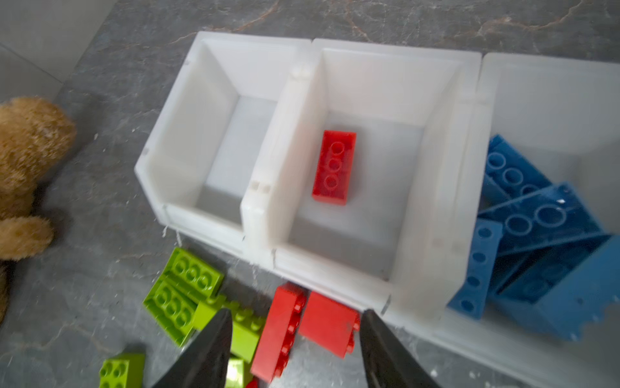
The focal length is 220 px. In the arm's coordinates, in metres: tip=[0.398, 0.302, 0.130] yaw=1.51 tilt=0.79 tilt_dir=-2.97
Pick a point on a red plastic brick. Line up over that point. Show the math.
Red plastic brick: at (330, 190)
Going straight down, the gripper lands at: (319, 294)
Error right in the image ≈ 0.012 m
Error up in the image ≈ 0.083 m
Image right, in the arm's axes = (cos(yaw), sin(yaw)) = (cos(1.51), sin(1.51)) = (0.061, 0.998)
Image up, in the arm's axes = (-sin(yaw), cos(yaw)) = (-0.998, 0.061)
Move = error right × image right + error up × image up = 0.012 × (0.061, 0.998) + 0.083 × (-0.998, 0.061) = (-0.082, 0.017) m
Goal = tip + move = (0.398, 0.302) + (-0.082, 0.017) = (0.316, 0.319) m
Distance to move = √((-0.082)² + 0.017²) = 0.084 m
Lined up before the move (within 0.02 m)? 0.084 ≥ 0.02, so no
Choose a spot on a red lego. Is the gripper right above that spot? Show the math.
Red lego: at (330, 322)
Going straight down, the gripper lands at: (319, 294)
Error right in the image ≈ 0.008 m
Error up in the image ≈ -0.019 m
Image right, in the arm's axes = (cos(yaw), sin(yaw)) = (cos(1.51), sin(1.51)) = (0.061, 0.998)
Image up, in the arm's axes = (-sin(yaw), cos(yaw)) = (-0.998, 0.061)
Move = error right × image right + error up × image up = 0.008 × (0.061, 0.998) + (-0.019) × (-0.998, 0.061) = (0.019, 0.007) m
Goal = tip + move = (0.398, 0.302) + (0.019, 0.007) = (0.417, 0.309) m
Distance to move = √(0.019² + 0.007²) = 0.02025 m
Lined up (within 0.02 m)? 0.02025 ≥ 0.02, so no
